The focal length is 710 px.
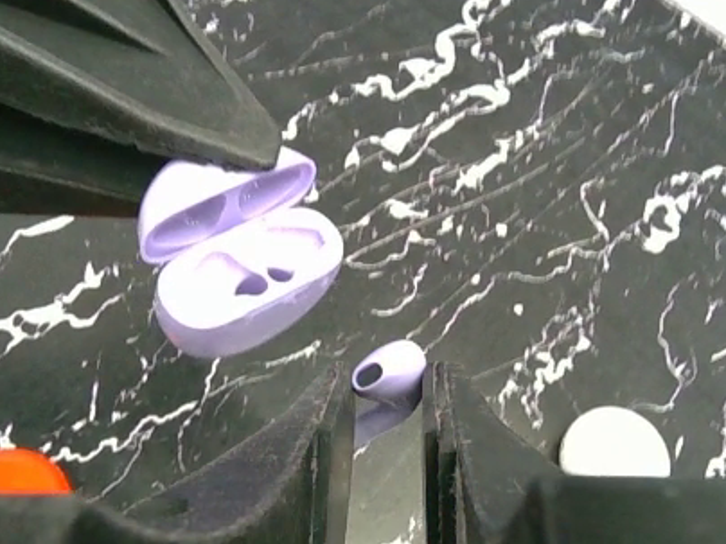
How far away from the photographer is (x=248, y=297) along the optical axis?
0.17 metres

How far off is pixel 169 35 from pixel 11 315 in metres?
0.21

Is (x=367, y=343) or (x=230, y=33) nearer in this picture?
(x=367, y=343)

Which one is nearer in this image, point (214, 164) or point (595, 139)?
point (214, 164)

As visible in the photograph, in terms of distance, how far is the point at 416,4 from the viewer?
1.535ft

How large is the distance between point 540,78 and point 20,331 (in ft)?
1.07

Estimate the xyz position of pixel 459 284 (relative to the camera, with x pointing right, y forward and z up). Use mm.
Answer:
(50, 360, -6)

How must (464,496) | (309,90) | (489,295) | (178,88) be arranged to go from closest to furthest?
(464,496), (178,88), (489,295), (309,90)

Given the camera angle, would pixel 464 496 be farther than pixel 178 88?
No

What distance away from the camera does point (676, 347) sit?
35.4 centimetres

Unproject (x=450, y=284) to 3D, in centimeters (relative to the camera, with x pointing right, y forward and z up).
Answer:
(4.5, 36.0, -0.6)

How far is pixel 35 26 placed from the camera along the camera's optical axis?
0.16m

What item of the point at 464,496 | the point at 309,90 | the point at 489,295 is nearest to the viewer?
the point at 464,496

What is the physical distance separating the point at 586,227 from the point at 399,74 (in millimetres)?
147

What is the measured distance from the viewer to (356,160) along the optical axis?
0.40 metres

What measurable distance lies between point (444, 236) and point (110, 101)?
0.798 feet

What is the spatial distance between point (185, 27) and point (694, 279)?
0.31 m

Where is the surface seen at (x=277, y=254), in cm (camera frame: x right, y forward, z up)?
(-2.1, 17.7, 0.4)

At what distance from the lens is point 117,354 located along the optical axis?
324mm

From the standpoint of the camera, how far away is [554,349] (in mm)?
346

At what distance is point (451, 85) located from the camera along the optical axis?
434 millimetres

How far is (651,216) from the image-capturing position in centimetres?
39.7

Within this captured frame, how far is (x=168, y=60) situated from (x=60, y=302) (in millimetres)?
203
